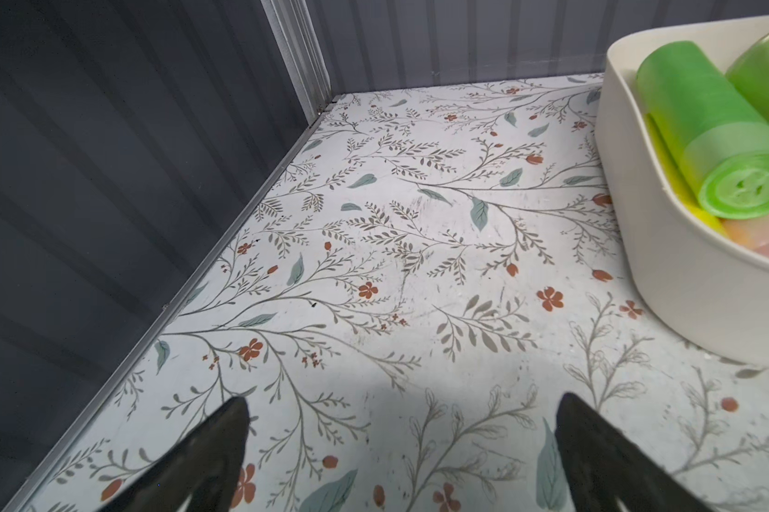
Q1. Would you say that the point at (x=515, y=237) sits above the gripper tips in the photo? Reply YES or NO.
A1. YES

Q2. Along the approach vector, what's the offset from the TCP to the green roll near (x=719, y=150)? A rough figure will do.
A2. 10 centimetres

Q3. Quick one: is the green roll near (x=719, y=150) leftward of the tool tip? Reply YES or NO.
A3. NO

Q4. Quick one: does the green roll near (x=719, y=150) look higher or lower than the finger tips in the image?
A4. higher

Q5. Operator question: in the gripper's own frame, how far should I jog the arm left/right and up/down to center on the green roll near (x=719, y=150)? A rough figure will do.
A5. 17 centimetres right, then 5 centimetres up

